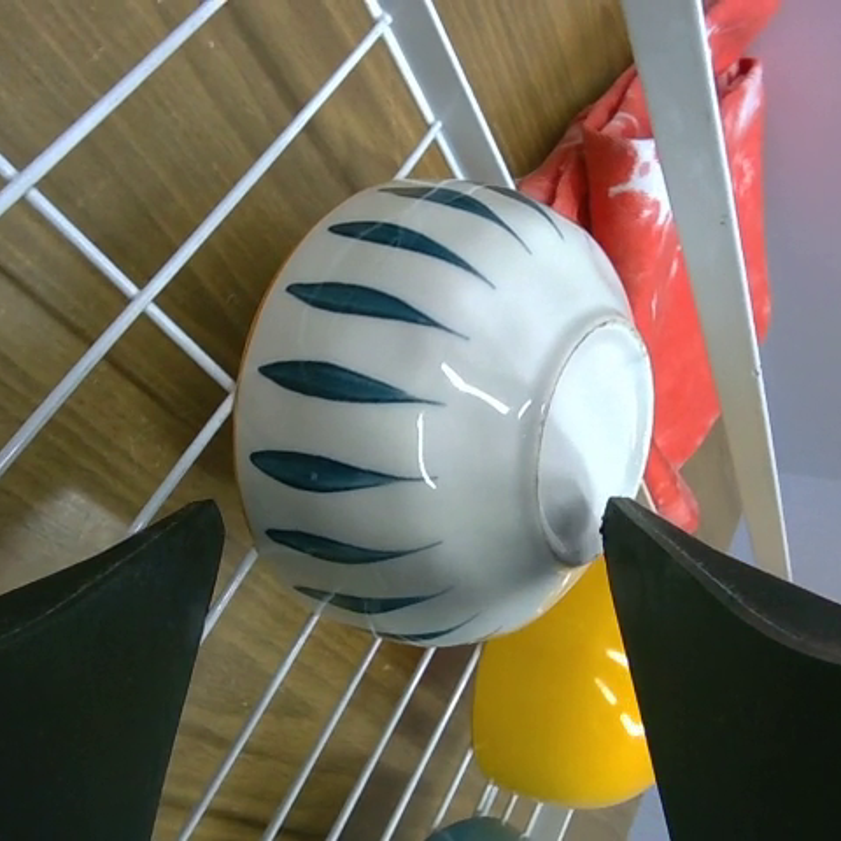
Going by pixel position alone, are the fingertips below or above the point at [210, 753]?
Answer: The fingertips appear above the point at [210, 753] in the picture.
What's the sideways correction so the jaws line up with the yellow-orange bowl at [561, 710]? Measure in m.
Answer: Approximately 0.045 meters to the right.
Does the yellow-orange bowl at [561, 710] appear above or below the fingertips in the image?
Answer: In the image, the yellow-orange bowl at [561, 710] is below the fingertips.
